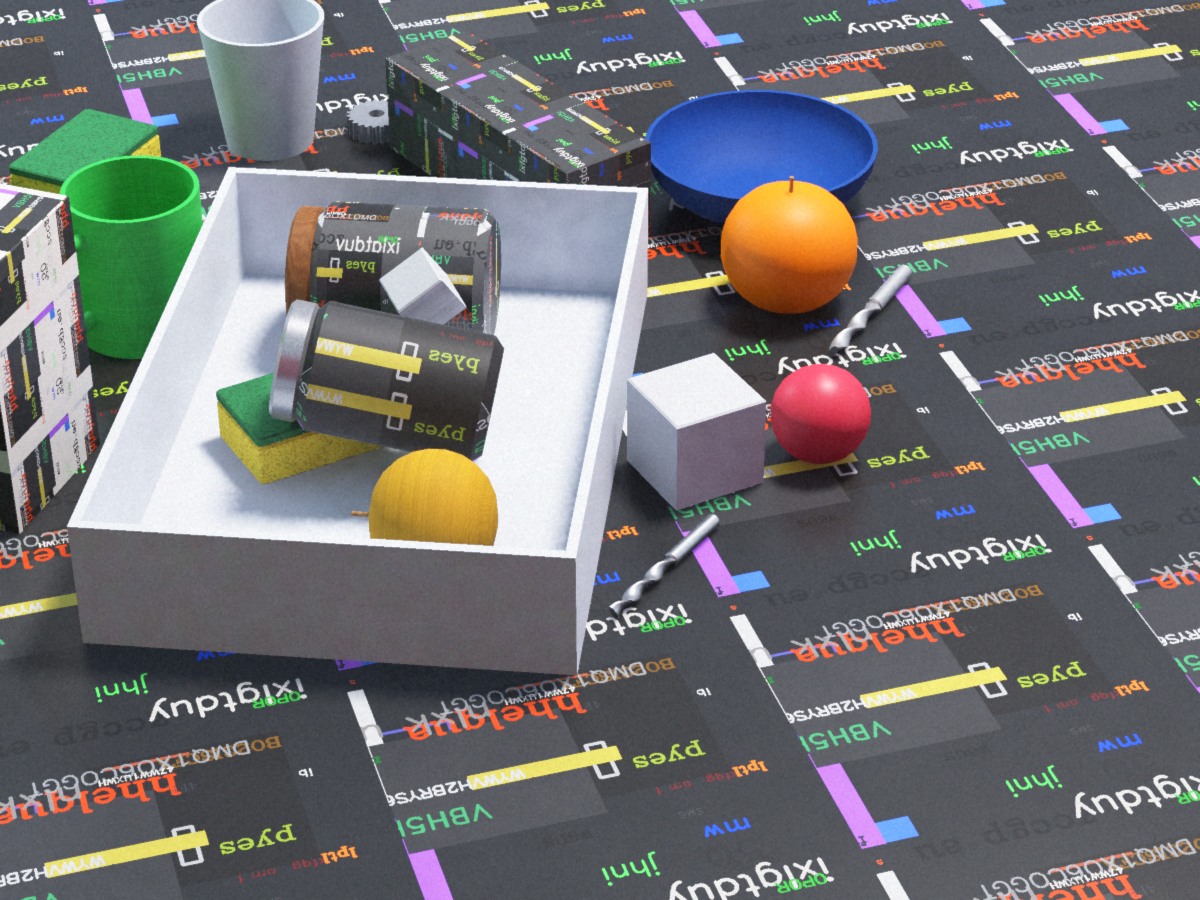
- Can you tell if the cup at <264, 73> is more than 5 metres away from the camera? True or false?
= False.
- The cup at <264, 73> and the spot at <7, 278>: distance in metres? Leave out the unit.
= 0.42
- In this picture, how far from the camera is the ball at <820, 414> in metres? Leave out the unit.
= 1.58
